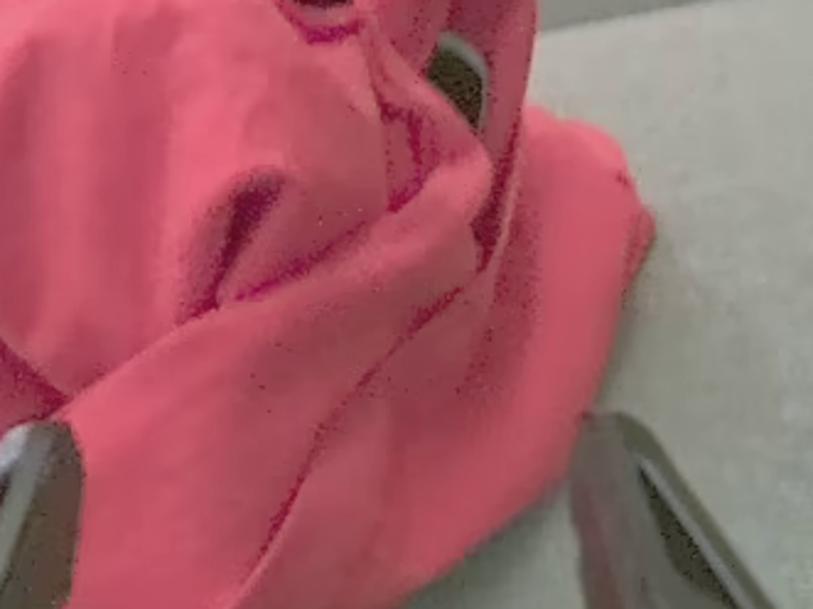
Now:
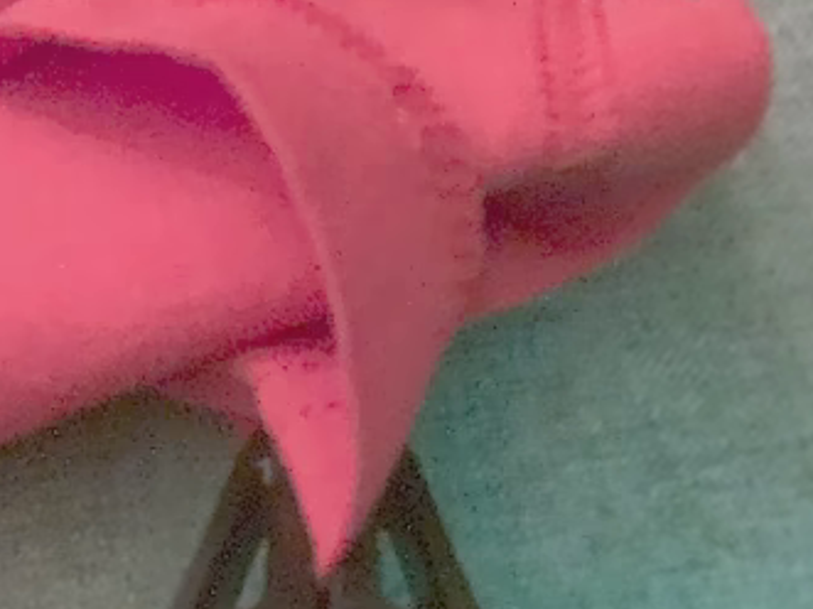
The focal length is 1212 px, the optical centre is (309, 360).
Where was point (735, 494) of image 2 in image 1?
out of view
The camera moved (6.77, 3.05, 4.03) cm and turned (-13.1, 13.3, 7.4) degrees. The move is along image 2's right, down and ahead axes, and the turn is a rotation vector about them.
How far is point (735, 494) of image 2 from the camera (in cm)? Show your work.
Match in image 1: out of view, so can't triangulate
Depth by eye ≈ 10.3 cm
